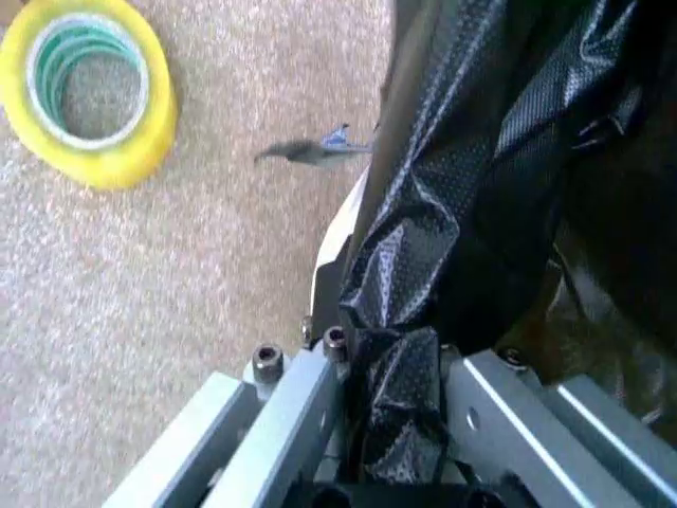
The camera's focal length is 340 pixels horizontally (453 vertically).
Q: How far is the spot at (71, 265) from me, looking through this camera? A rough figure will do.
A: It's 12 in away.
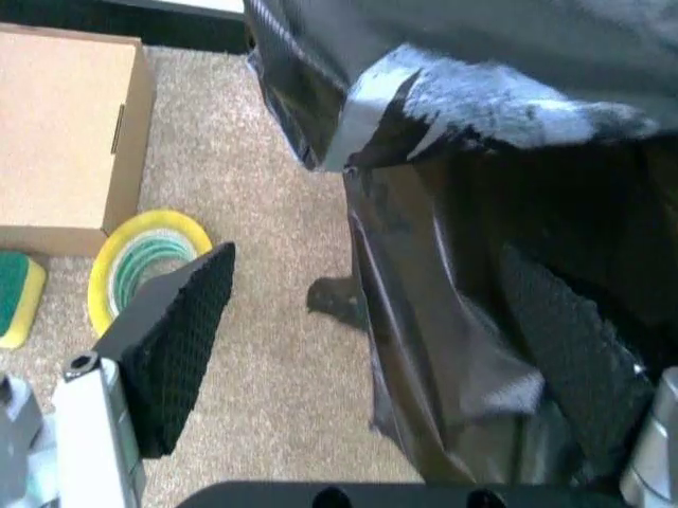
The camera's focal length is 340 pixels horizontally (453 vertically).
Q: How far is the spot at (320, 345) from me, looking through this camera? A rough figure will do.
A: It's 15 in away.
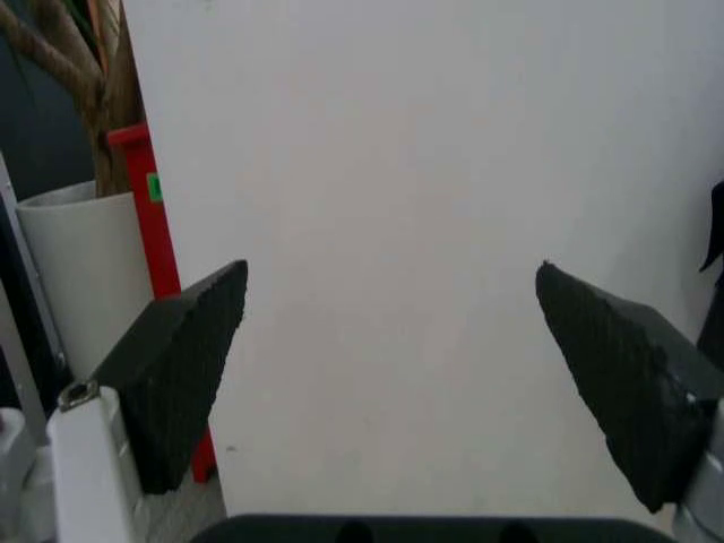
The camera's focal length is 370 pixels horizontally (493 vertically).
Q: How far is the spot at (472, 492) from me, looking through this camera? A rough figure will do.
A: It's 22 in away.
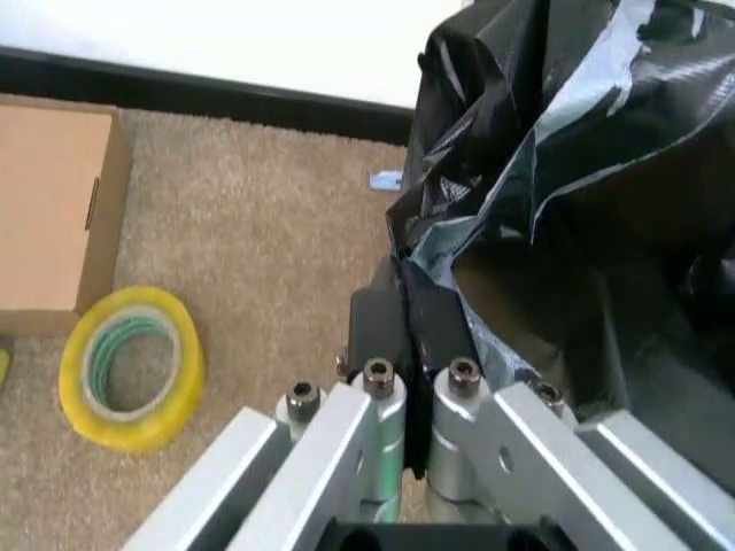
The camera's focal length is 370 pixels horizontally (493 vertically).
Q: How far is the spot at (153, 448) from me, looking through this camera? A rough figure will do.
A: It's 14 in away.
